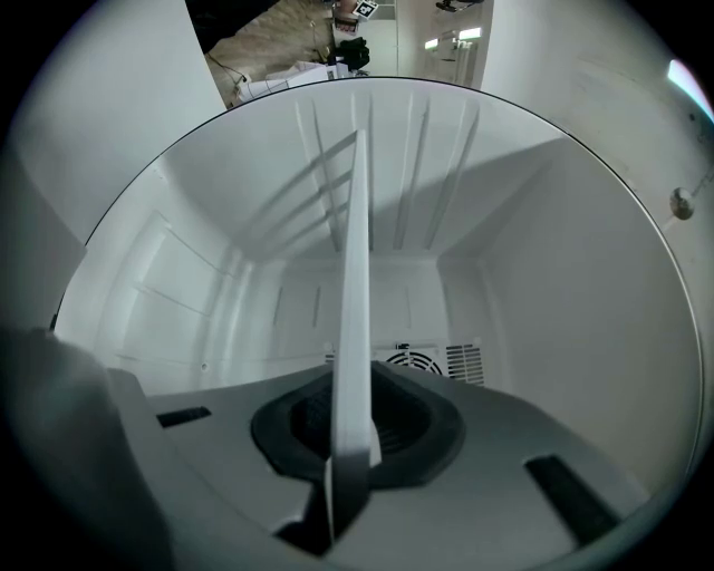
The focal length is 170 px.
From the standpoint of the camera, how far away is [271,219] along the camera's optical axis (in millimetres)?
179

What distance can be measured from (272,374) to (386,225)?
237mm

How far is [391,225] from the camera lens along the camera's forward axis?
192mm

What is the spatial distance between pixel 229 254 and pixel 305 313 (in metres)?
0.144

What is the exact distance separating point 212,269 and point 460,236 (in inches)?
13.09

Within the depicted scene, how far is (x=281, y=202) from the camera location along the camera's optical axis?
0.159 m

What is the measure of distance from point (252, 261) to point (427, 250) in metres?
0.274

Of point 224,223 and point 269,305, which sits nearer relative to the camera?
point 224,223

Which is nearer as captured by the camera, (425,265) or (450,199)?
(450,199)

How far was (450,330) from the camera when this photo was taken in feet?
0.652

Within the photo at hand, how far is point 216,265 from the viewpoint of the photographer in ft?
0.625

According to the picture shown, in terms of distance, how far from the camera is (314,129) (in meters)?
0.100

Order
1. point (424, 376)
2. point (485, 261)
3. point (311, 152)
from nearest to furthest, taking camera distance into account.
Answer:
point (424, 376) < point (311, 152) < point (485, 261)

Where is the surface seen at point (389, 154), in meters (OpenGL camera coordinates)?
(0.024, 0.104, -0.118)

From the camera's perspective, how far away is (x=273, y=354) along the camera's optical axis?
0.657 feet

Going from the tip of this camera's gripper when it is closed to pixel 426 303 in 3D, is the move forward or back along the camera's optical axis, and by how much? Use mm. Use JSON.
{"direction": "forward", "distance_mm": 112}

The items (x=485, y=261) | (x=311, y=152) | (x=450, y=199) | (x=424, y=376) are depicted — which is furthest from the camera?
(x=485, y=261)

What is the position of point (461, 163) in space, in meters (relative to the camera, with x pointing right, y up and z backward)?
(0.088, 0.103, -0.116)

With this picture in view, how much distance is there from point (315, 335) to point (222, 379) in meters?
0.155

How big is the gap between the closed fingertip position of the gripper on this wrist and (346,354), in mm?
57

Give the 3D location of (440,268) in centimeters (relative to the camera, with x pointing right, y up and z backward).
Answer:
(12.1, 1.9, -24.0)

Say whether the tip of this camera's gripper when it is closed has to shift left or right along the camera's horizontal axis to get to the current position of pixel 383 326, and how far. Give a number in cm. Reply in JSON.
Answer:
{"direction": "right", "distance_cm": 3.6}

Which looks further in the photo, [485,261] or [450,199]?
[485,261]

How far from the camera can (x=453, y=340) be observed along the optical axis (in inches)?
7.58

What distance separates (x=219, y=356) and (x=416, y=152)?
33.1 cm

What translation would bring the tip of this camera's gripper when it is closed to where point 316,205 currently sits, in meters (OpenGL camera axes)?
(-0.039, 0.132, -0.059)

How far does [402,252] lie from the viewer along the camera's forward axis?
0.773 feet
